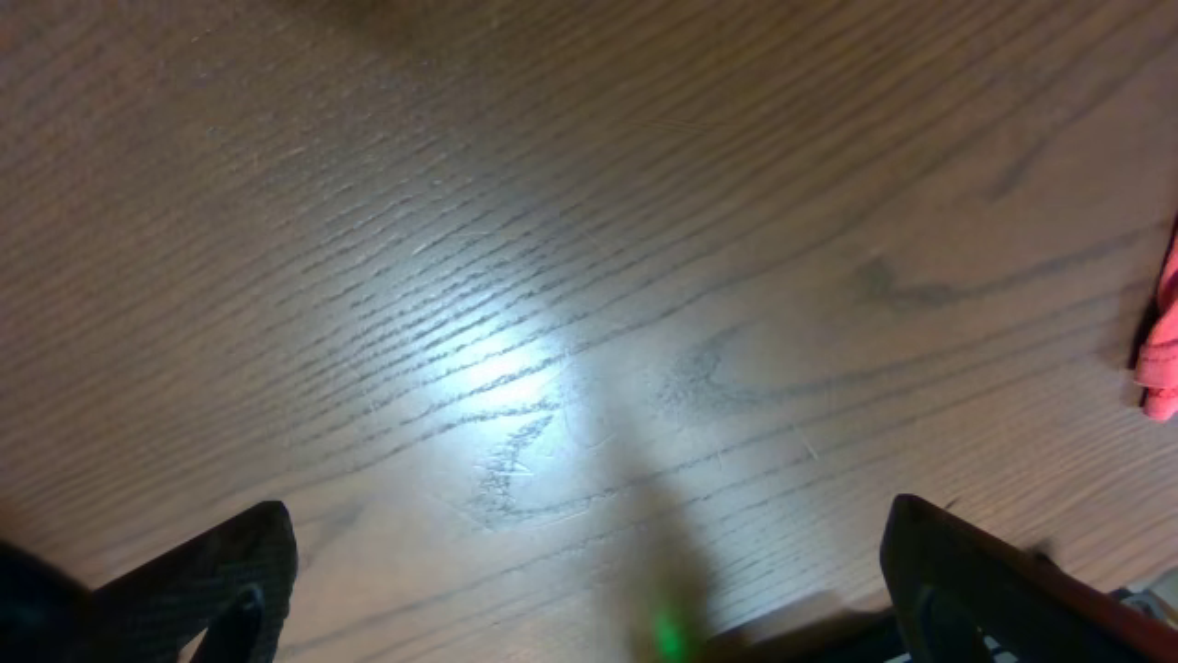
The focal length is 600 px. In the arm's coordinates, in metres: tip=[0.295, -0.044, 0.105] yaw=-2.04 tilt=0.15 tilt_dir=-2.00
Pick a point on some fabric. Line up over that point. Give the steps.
Fabric: at (1160, 350)
Where the gripper would land: (532, 289)
Gap right in the picture ~ 0.251 m
Gap up in the picture ~ -0.033 m
Picture right, in the arm's axes = (cos(yaw), sin(yaw)) = (cos(-2.04), sin(-2.04)) = (-0.452, -0.892)
Picture up, in the arm's axes = (-sin(yaw), cos(yaw)) = (0.892, -0.452)
Move = gap right * picture right + gap up * picture up = 0.251 * (-0.452, -0.892) + (-0.033) * (0.892, -0.452) = (-0.143, -0.209) m
New position = tip + move = (0.295, -0.044) + (-0.143, -0.209) = (0.152, -0.253) m
Distance to move = sqrt((-0.143)**2 + (-0.209)**2) = 0.253 m
Lined up before the move (within 0.02 m)? 0.253 >= 0.02, so no
